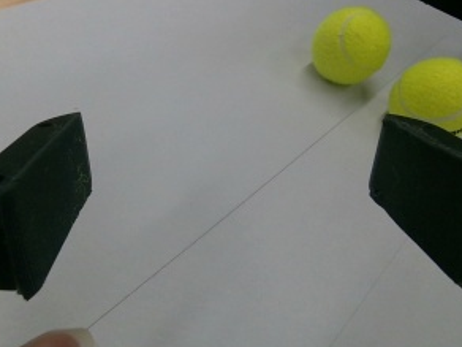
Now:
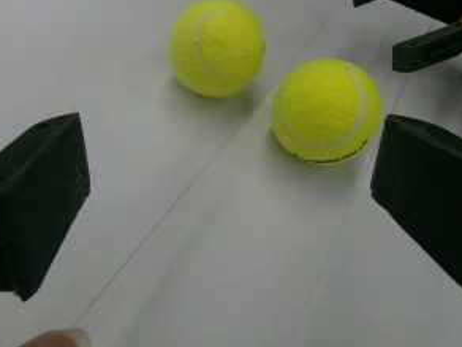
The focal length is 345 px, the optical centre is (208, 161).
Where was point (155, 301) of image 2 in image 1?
[296, 203]
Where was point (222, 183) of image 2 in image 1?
[345, 141]
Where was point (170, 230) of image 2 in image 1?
[306, 163]
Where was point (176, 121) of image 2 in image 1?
[310, 95]
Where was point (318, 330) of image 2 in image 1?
[419, 252]
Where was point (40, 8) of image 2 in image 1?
[209, 8]
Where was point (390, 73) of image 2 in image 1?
out of view
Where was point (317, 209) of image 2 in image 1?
hidden
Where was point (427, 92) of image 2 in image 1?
out of view
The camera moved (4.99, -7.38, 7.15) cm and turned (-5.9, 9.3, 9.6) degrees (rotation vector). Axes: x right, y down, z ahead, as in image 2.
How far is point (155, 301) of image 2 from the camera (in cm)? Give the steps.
Same point in image 1: (296, 203)
Lens distortion: small
Without the rotation = (296, 203) rotated by (5.9, -9.3, -9.6) degrees = (241, 157)
Parallax in y = 157 - 301 = -144 px
Pixels from centre = 157 - 161 = -4 px
Depth = (focal length * move down - pixels from centre * move ahead) / parallax = (345 * (-7.38) - (-4) * 7.15) / (-144) = (-2546.1 - (-28.6)) / (-144) = -2517.5 / (-144) = 17.5 cm
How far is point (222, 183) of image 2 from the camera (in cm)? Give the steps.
Same point in image 1: (345, 141)
Lens distortion: small
Without the rotation = (345, 141) rotated by (5.9, -9.3, -9.6) degrees = (277, 90)
Parallax in y = 90 - 183 = -93 px
Pixels from centre = 90 - 161 = -71 px
Depth = (focal length * move down - pixels from centre * move ahead) / parallax = (345 * (-7.38) - (-71) * 7.15) / (-93) = (-2546.1 - (-507.65)) / (-93) = -2038.45 / (-93) = 21.9 cm
